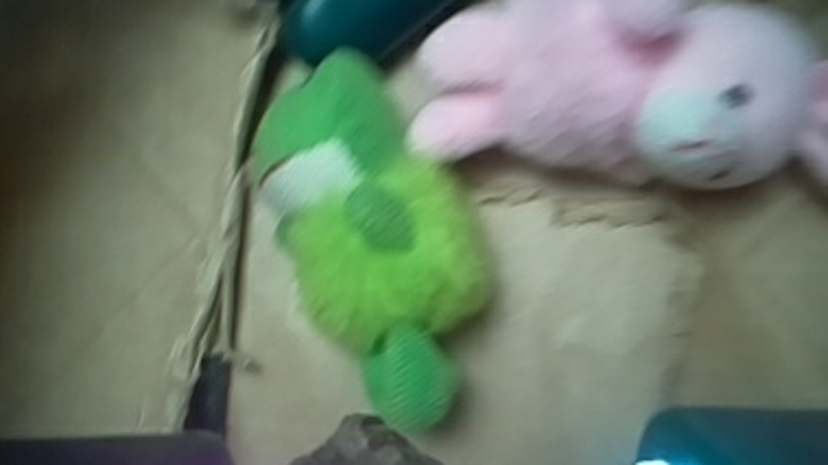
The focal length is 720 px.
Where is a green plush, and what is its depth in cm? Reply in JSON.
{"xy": [379, 225], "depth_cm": 14.1}
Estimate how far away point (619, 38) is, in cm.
13.6
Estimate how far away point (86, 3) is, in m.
0.196
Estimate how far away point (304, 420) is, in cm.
17.5
